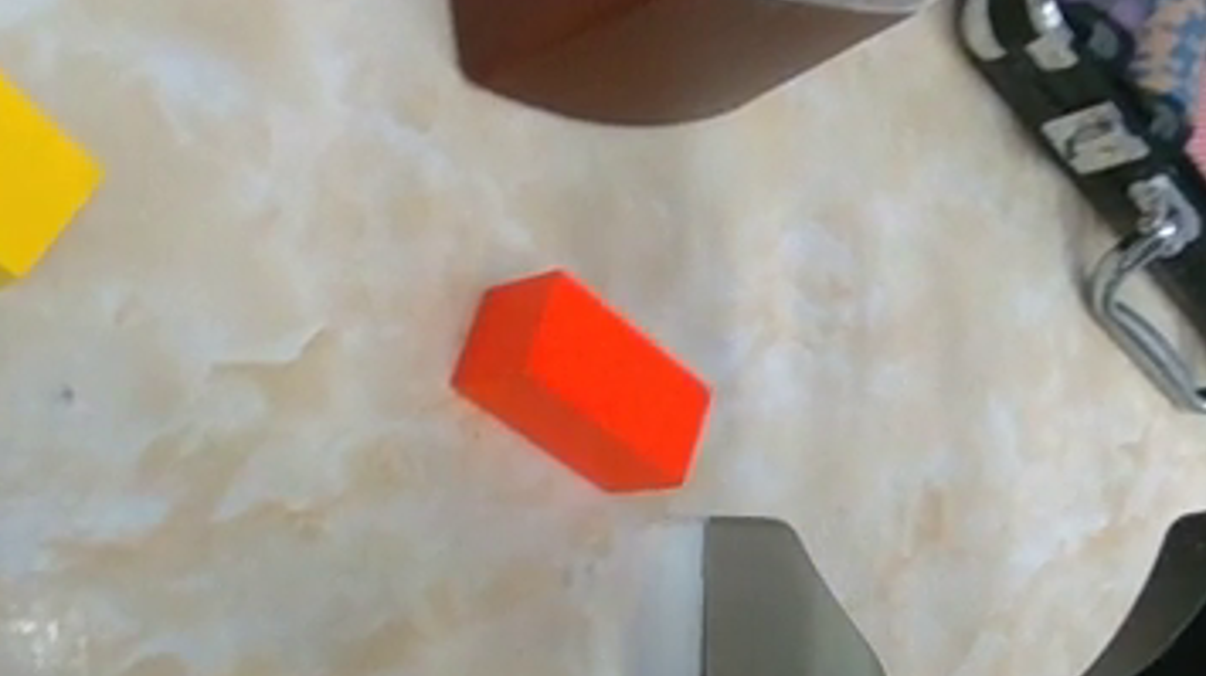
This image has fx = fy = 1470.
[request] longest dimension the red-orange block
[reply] around 2.2 inches
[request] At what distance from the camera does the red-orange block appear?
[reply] around 11.9 inches
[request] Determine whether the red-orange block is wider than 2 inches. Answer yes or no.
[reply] no
